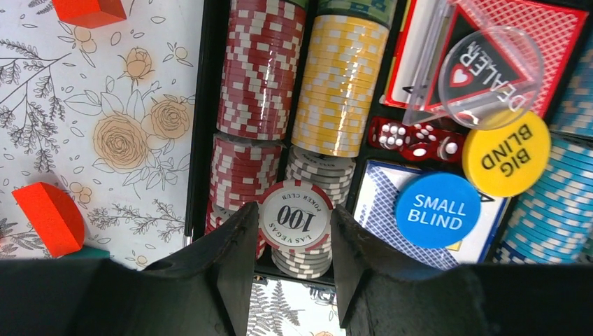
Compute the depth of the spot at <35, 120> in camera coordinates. approx. 20.7cm
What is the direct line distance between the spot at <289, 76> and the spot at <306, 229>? approx. 7.9cm
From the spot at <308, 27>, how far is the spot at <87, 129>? approx. 16.7cm
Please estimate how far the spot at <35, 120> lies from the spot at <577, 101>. approx. 33.6cm
